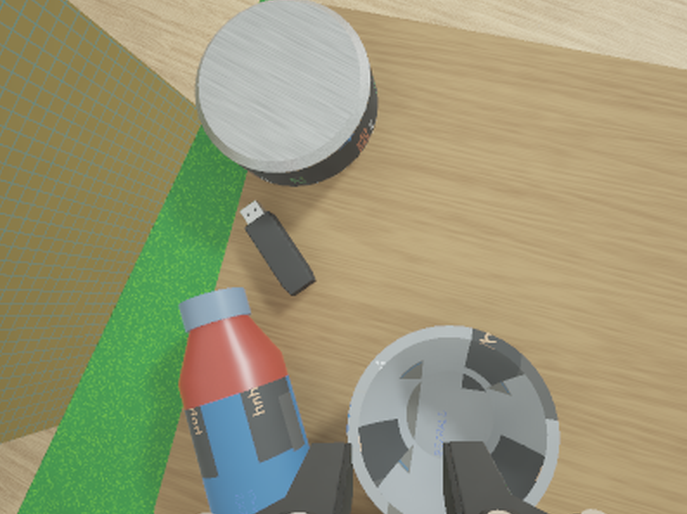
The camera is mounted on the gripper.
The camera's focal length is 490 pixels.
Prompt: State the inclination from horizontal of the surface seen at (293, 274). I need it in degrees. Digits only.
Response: 2

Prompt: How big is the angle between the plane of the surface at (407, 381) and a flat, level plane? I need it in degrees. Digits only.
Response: 55

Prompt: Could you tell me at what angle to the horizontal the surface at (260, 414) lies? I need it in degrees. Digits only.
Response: 40

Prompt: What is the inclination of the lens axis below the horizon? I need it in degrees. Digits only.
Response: 77

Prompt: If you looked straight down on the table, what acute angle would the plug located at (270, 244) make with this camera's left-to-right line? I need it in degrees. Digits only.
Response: 56

